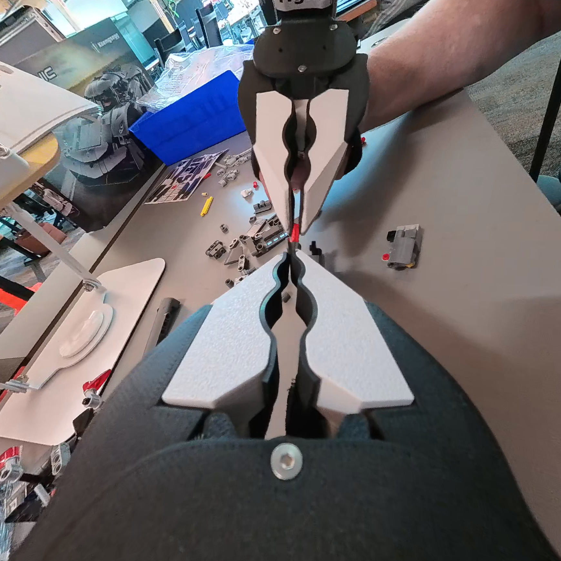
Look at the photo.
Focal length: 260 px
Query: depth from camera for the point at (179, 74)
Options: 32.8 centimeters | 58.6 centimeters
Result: 58.6 centimeters
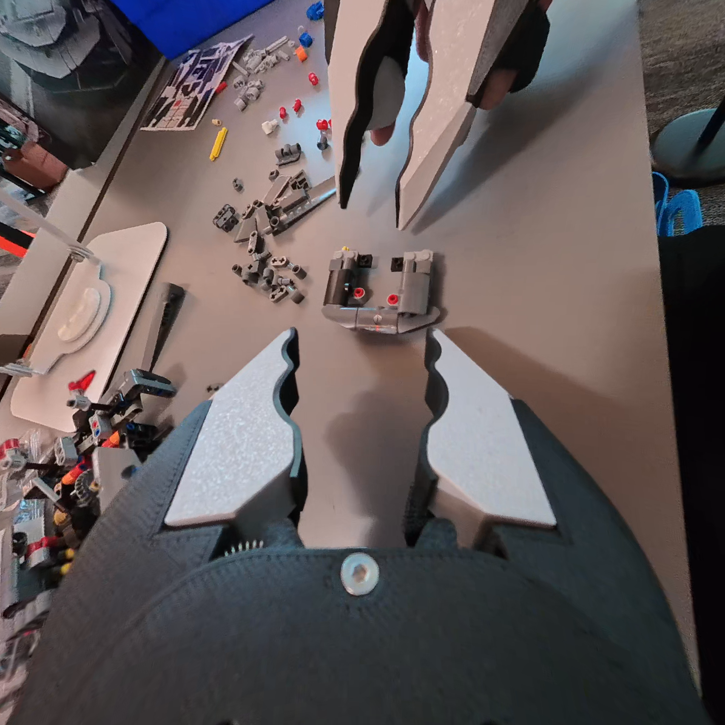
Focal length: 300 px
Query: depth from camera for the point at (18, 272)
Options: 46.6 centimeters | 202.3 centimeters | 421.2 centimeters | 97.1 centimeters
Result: 46.6 centimeters
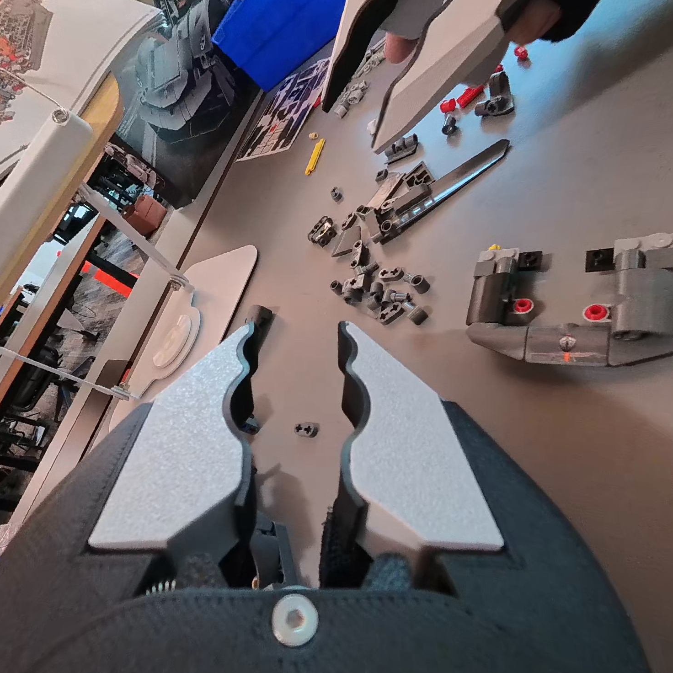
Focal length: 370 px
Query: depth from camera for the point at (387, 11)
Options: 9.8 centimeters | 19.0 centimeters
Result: 19.0 centimeters
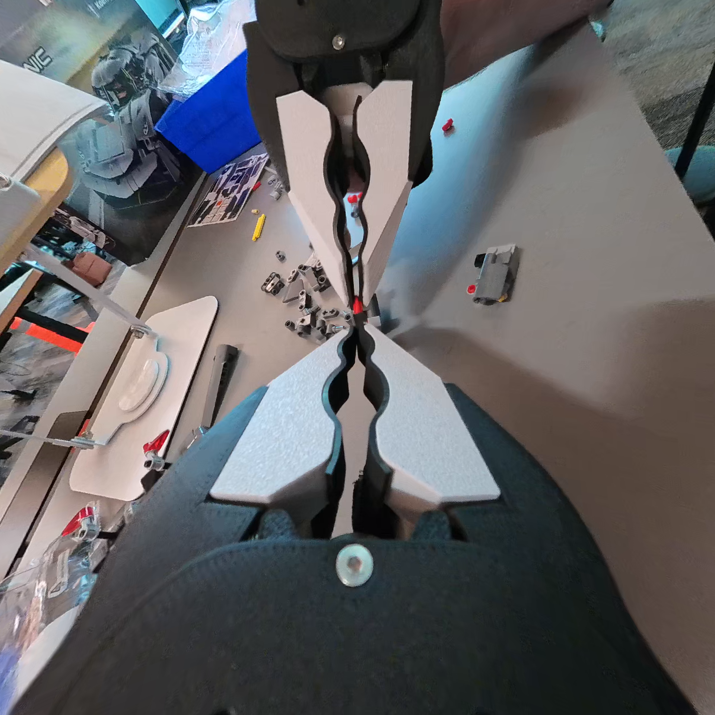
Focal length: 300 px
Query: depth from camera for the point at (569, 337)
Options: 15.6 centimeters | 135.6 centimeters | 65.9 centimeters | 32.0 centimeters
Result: 15.6 centimeters
